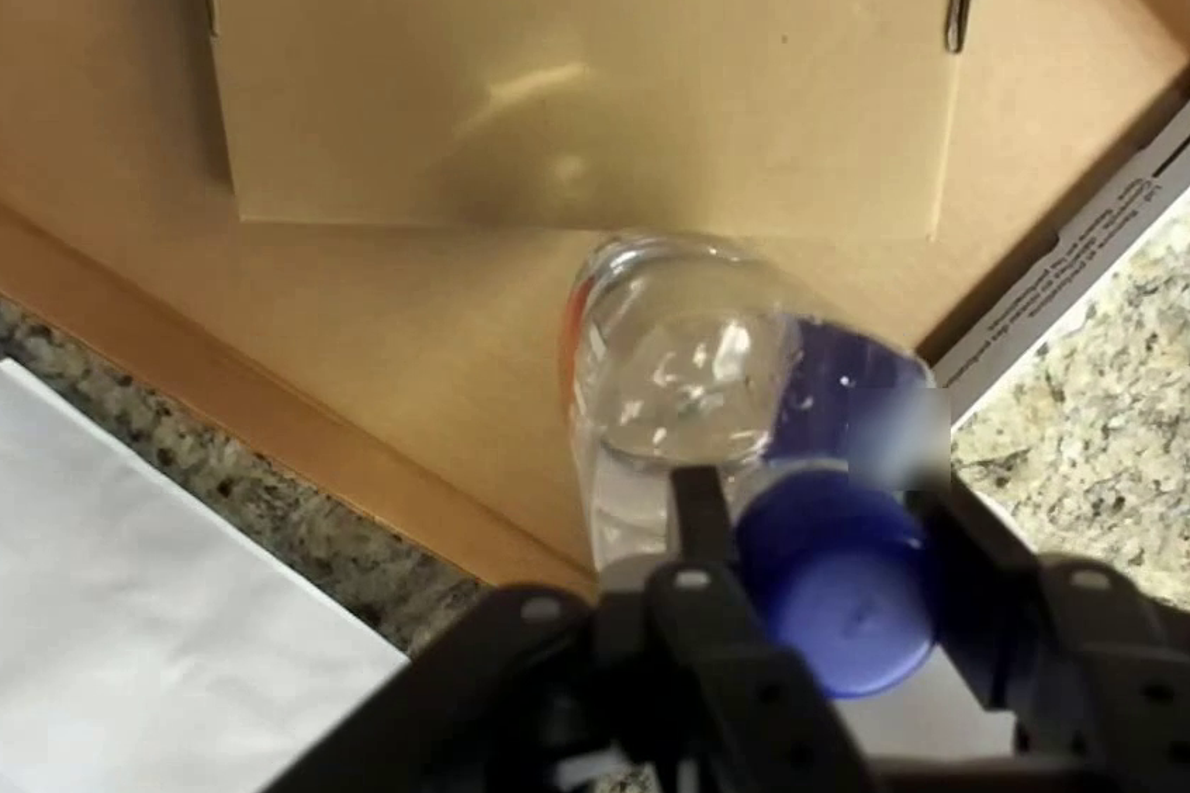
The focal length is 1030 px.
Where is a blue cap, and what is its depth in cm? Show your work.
Pixel: (830, 537)
Opposite edges: (792, 475), (896, 683)
Apparent size = √((896 - 792)² + (683 - 475)²) = 233 px
True size ≈ 3.5 cm
Depth = focal length · true size / apparent size = 1030 · 3.5 / 233 = 15.5 cm
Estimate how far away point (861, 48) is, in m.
0.310
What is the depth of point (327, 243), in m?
0.373
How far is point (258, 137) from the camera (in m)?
0.329
